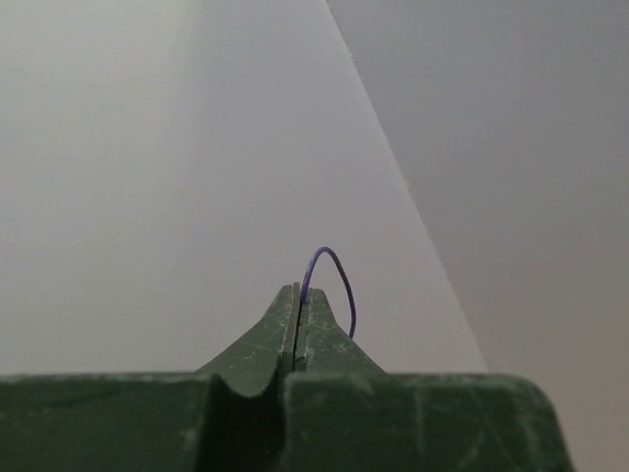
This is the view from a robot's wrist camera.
Question: What's the depth to pixel (x=461, y=350)?
(A) 0.63 m
(B) 0.40 m
Answer: (A) 0.63 m

Question: Which is at a greater distance from the camera, pixel (x=307, y=149) or pixel (x=452, y=285)?
(A) pixel (x=307, y=149)
(B) pixel (x=452, y=285)
Answer: (B) pixel (x=452, y=285)

Question: what depth is pixel (x=619, y=287) at
(A) 0.29 m
(B) 0.52 m
Answer: (B) 0.52 m

Question: Along the viewing direction, how far away is pixel (x=530, y=163)?
(A) 0.54 m
(B) 1.16 m
Answer: (A) 0.54 m

Question: Tell me the distance from the viewpoint to pixel (x=516, y=242).
(A) 0.58 m
(B) 1.47 m
(C) 0.92 m
Answer: (A) 0.58 m

Question: Please report the distance between the lens and pixel (x=596, y=197).
(A) 0.81 m
(B) 0.32 m
(C) 0.51 m
(D) 1.31 m
Answer: (C) 0.51 m

Question: Compute the norm of the vector from pixel (x=461, y=350) to pixel (x=452, y=285).
(A) 0.46 m
(B) 0.21 m
(C) 0.04 m
(D) 0.10 m
Answer: (D) 0.10 m

